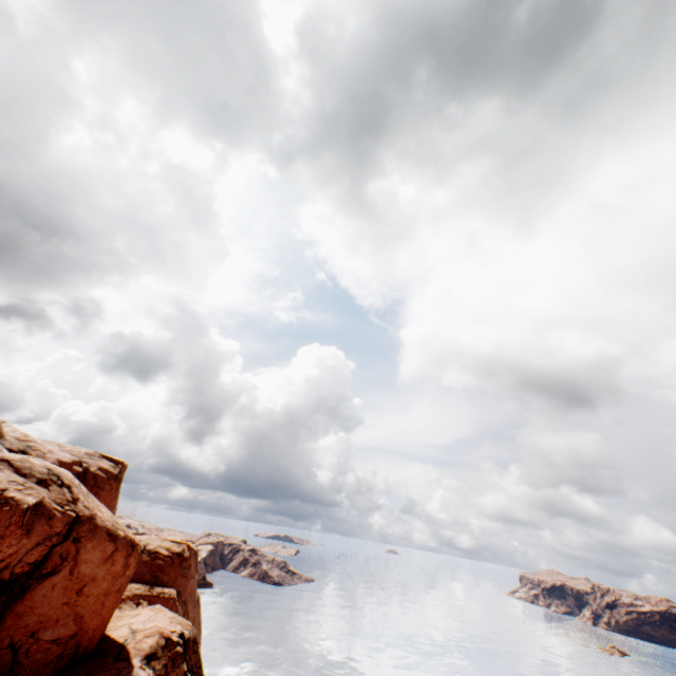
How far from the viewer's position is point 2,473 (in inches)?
896

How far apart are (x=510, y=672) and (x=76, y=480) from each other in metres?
102

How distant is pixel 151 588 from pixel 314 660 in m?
47.1

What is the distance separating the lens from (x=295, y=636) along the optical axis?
257 ft

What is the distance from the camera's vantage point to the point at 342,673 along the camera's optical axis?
210 ft

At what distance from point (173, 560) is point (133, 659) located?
21.7m

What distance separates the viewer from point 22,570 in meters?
21.3

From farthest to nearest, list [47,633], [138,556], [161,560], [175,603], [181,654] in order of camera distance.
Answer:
[161,560] > [175,603] > [138,556] > [181,654] > [47,633]

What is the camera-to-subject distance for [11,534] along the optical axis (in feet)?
67.2

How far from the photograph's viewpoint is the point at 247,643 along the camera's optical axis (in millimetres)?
70250

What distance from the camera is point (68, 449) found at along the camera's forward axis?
34.0 m

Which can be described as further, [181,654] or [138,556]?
[138,556]

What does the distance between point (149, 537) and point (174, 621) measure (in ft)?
70.2

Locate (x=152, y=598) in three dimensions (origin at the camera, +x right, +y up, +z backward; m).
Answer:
(-21.47, -30.16, -39.16)

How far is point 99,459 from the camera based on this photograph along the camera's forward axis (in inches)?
1414

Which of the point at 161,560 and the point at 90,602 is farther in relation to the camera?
the point at 161,560

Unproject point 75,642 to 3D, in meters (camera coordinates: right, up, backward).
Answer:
(-18.72, -21.74, -24.11)

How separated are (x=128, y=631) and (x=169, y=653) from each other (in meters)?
4.33

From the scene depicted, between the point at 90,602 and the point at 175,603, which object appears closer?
the point at 90,602

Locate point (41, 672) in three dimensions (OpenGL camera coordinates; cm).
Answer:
(-1964, -2216, -2241)

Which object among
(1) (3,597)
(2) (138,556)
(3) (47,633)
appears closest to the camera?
(1) (3,597)

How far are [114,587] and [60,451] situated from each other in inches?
544

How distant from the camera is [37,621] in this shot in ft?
73.5
